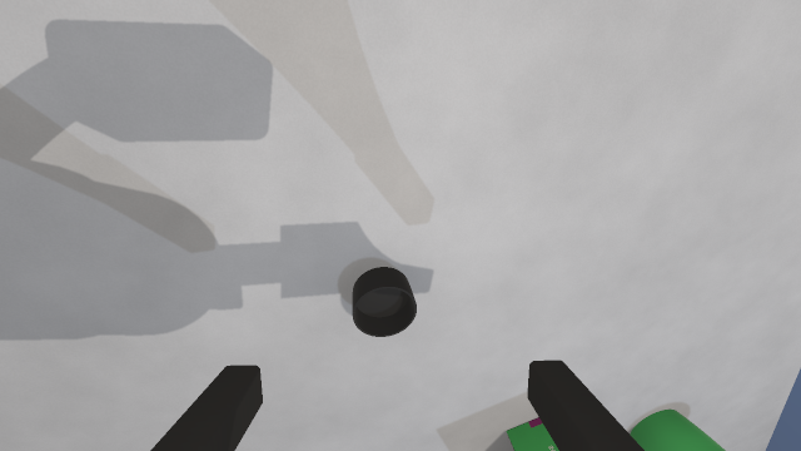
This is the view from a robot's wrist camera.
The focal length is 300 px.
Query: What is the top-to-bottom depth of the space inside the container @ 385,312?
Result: 0.013 m
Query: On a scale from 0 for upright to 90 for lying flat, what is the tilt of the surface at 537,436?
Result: 0 degrees
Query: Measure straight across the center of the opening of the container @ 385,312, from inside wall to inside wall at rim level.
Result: 0.030 m
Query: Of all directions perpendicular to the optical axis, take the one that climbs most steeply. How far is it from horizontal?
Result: 28 degrees
